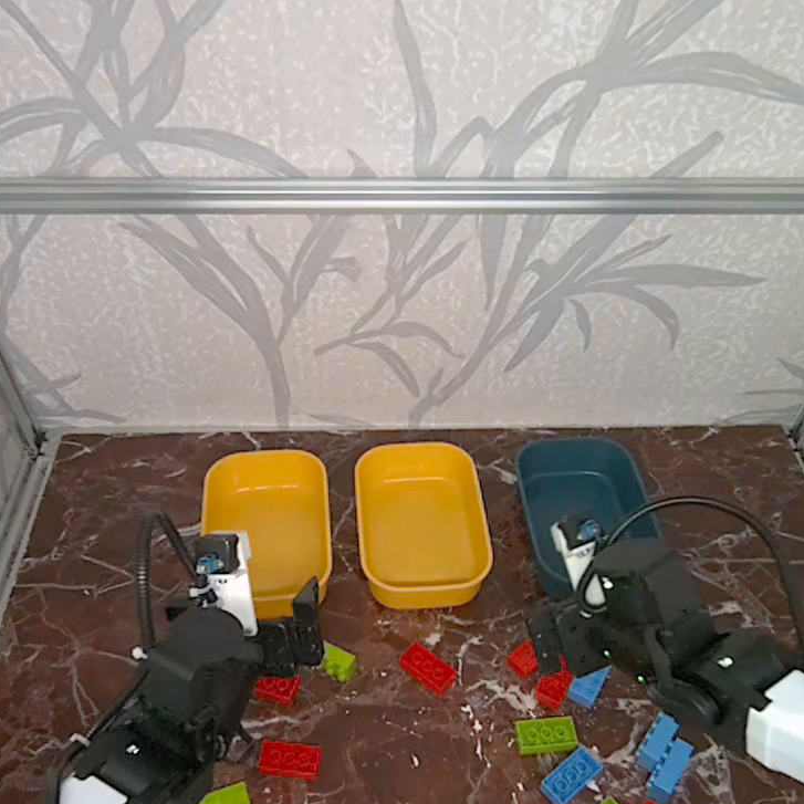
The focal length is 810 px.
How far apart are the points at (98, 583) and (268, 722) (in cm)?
30.8
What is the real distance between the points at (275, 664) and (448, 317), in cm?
59.3
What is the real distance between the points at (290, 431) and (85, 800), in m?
0.77
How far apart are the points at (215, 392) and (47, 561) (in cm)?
33.9
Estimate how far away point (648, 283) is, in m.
1.09
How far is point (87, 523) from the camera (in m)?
1.13
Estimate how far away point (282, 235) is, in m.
1.02
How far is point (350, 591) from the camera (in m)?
1.05
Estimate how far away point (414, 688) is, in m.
0.96
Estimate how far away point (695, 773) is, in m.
0.90
